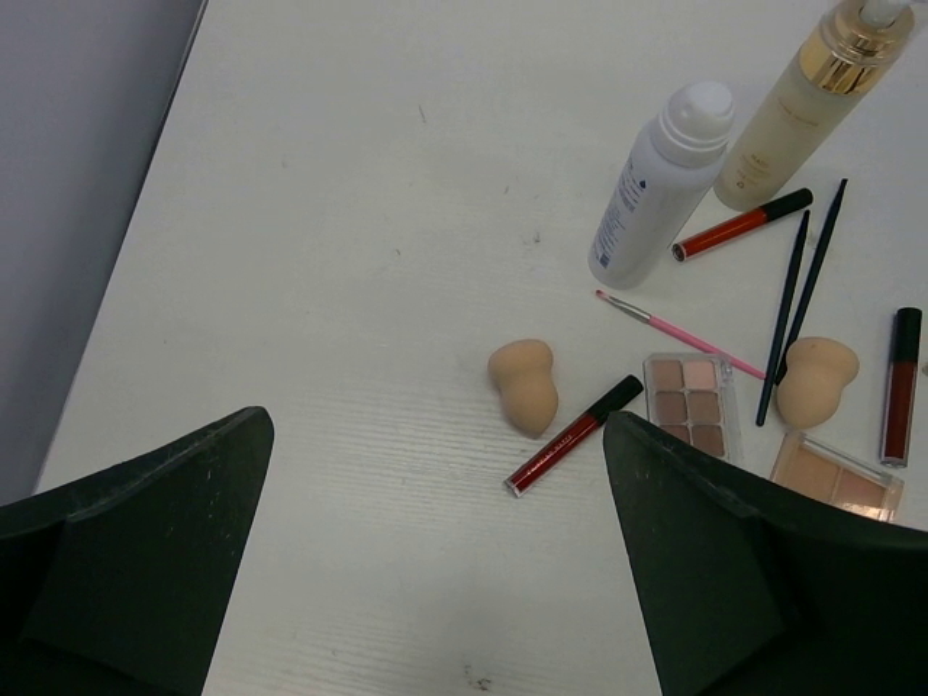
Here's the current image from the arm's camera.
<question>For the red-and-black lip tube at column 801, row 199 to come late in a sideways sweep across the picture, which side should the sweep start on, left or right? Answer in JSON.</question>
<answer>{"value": "left"}</answer>
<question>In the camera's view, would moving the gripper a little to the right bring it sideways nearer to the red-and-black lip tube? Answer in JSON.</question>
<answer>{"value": "yes"}</answer>
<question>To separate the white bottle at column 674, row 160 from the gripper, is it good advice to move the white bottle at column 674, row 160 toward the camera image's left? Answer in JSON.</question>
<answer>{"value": "no"}</answer>
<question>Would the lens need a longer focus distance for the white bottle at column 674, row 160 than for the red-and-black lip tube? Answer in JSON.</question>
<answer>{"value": "no"}</answer>
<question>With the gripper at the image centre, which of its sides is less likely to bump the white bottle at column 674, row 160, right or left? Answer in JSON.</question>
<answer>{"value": "left"}</answer>
